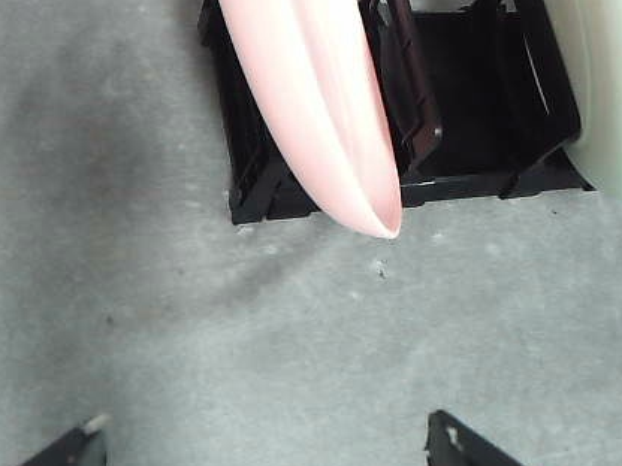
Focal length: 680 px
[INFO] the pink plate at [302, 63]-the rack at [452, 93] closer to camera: The pink plate.
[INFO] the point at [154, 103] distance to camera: 36.6 centimeters.
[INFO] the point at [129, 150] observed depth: 35.3 centimeters.
